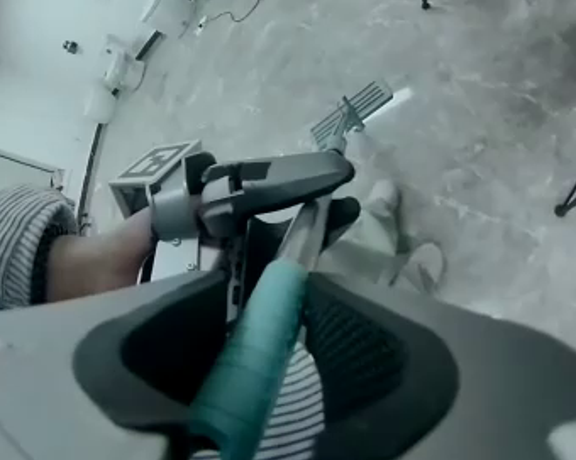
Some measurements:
(1) Looking at this photo, is the spot at pixel (x=326, y=88) farther from the camera than the spot at pixel (x=153, y=19)?
Solution: no
(2) Camera distance of the spot at pixel (x=160, y=17), in m?
Solution: From the look of it, the spot at pixel (x=160, y=17) is 1.83 metres from the camera.
(3) What is the true 3D distance from the spot at pixel (x=153, y=19) to the spot at pixel (x=285, y=107), in m?
Solution: The real-world distance between the spot at pixel (x=153, y=19) and the spot at pixel (x=285, y=107) is approximately 2.20 metres.
